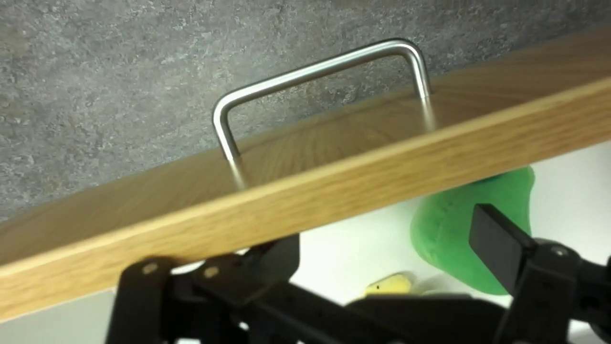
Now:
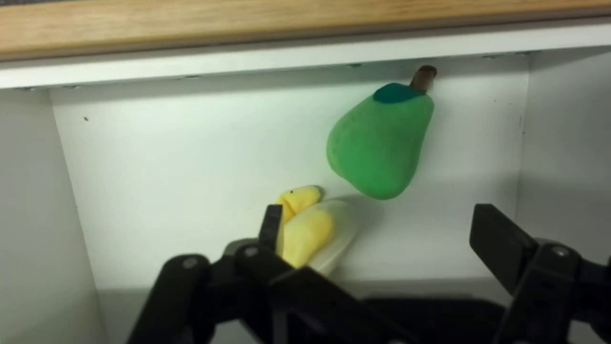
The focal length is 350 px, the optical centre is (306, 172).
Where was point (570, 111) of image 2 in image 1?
out of view
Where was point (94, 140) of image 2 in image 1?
hidden
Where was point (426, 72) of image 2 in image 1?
hidden
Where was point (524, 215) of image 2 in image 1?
out of view
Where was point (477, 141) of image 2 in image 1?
[574, 182]
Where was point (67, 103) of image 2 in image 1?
hidden
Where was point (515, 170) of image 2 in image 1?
out of view
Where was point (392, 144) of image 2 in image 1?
hidden
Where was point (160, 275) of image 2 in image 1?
on the gripper
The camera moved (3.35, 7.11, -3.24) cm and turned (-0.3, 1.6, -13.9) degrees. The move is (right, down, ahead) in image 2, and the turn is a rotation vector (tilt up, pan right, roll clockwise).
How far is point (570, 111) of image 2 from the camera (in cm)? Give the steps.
Same point in image 1: out of view, so can't triangulate
Depth by eye ≈ 21.8 cm
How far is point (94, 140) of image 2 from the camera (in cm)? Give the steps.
Same point in image 1: hidden, so can't triangulate
Depth by eye ≈ 28.1 cm
